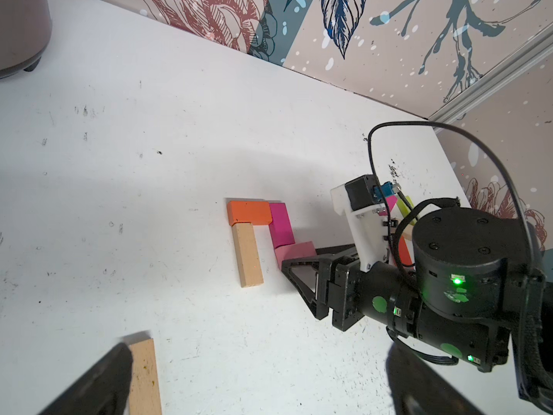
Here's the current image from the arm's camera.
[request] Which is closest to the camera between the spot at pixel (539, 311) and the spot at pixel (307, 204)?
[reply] The spot at pixel (539, 311).
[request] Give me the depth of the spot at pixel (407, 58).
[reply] 67.2 cm.
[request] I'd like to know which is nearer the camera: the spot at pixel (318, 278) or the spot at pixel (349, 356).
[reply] The spot at pixel (318, 278).
